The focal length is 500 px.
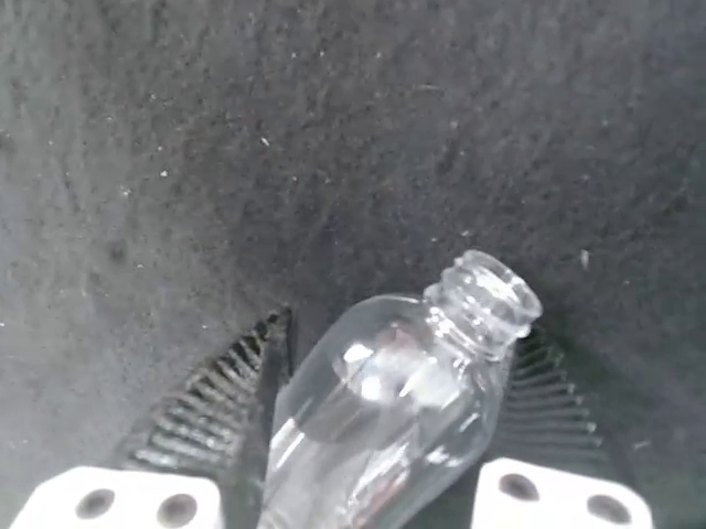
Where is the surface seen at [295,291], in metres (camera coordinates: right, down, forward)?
(-0.014, 0.009, 0.138)

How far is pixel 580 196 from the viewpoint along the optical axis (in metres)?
0.11

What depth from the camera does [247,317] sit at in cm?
14.6

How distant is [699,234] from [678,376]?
0.107 feet

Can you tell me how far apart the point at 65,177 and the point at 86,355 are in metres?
0.06

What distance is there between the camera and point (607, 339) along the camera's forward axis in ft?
0.37

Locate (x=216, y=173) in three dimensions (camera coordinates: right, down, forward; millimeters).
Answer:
(-35, -23, 134)

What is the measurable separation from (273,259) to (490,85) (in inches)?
2.75

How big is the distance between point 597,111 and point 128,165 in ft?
0.40

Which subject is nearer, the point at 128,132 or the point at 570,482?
the point at 570,482

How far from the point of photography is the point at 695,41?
9.1 centimetres

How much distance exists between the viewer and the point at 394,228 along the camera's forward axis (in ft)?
0.40

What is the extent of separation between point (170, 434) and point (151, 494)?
0.01m

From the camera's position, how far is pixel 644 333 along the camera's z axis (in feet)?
0.36

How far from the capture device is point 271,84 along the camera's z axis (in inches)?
4.77

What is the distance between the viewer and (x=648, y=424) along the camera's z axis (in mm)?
116

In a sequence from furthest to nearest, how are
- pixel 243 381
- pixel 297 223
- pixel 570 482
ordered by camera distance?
1. pixel 297 223
2. pixel 243 381
3. pixel 570 482

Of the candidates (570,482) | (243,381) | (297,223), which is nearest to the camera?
(570,482)

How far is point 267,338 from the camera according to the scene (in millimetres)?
116

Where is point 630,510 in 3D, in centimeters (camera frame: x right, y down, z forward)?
(4.2, 3.7, 7.3)

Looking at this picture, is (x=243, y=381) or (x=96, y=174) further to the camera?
(x=96, y=174)

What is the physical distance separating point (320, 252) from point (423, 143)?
0.04 metres

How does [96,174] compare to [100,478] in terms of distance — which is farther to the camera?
[96,174]
